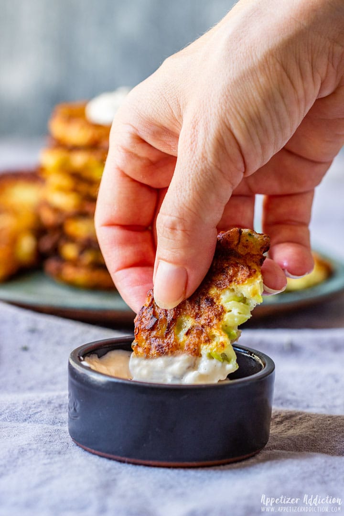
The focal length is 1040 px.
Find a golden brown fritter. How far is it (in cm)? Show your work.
Pixel: (208, 303)
Opposite edges: (144, 357), (268, 243)
Apparent span = sqrt((268 - 144)^2 + (357 - 243)^2) = 168 px
Physical span: about 6.2 cm
Distance from the camera = focal length * physical span / apparent span = 1040 * 6.2 / 168 = 38.4 cm
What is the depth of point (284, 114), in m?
0.376
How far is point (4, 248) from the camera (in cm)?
68.5
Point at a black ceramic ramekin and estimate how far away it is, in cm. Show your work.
Pixel: (170, 412)
Opposite edges: (69, 411), (270, 415)
Apparent span = sqrt((270 - 69)^2 + (415 - 411)^2) = 201 px
Physical span: about 7.0 cm
Distance from the camera = focal length * physical span / apparent span = 1040 * 7.0 / 201 = 36.2 cm
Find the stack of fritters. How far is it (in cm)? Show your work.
Pixel: (72, 198)
Opposite edges: (71, 103), (74, 284)
Apparent span = sqrt((74 - 71)^2 + (284 - 103)^2) = 181 px
Physical span: about 11.6 cm
Distance from the camera = focal length * physical span / apparent span = 1040 * 11.6 / 181 = 66.7 cm
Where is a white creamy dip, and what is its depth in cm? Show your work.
Pixel: (161, 368)
Opposite edges: (82, 362), (232, 371)
Apparent span = sqrt((232 - 82)^2 + (371 - 362)^2) = 150 px
Physical span: about 5.5 cm
Distance from the camera = focal length * physical span / apparent span = 1040 * 5.5 / 150 = 38.1 cm
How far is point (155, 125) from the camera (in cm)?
41.5
